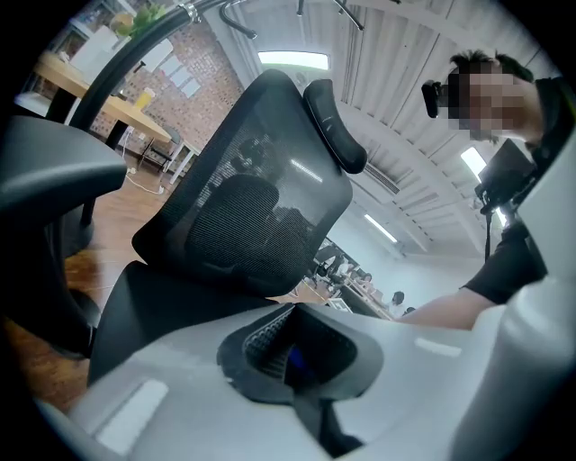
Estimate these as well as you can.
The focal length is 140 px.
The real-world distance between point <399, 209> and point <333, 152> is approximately 3.54 m.
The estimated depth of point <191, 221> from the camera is 0.21 m.
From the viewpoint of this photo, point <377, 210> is 3.24 m away.
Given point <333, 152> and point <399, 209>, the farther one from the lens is point <399, 209>.
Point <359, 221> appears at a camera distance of 4.00 m.
